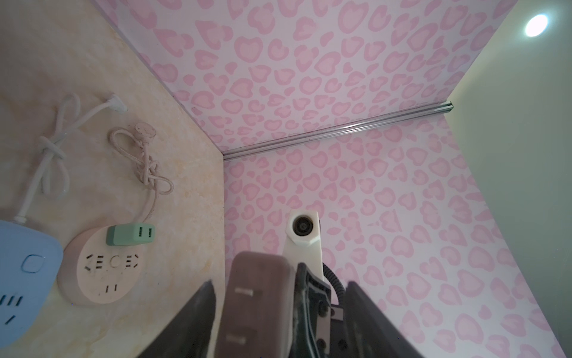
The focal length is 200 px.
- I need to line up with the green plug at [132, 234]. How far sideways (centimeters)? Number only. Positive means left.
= +20.3
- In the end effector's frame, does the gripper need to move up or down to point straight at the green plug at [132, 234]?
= down
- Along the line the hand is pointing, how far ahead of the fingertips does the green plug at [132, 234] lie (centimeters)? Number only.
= 16.1
